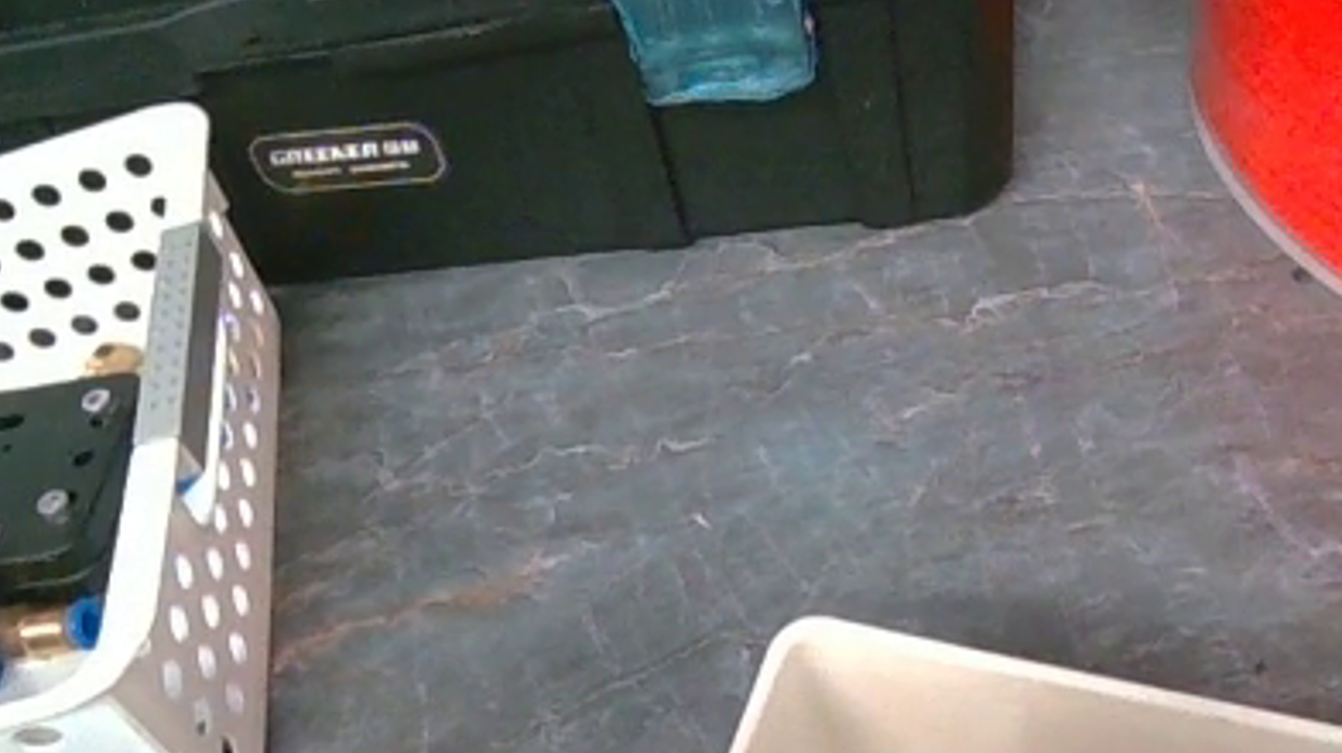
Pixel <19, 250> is 5.5 centimetres above the table.
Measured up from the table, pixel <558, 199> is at 2.8 centimetres.
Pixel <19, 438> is 2.9 centimetres above the table.
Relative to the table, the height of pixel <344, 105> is 7.4 centimetres.
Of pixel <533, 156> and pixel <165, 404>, pixel <533, 156> is lower.
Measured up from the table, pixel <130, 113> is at 8.5 centimetres.
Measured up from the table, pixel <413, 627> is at 0.0 centimetres.
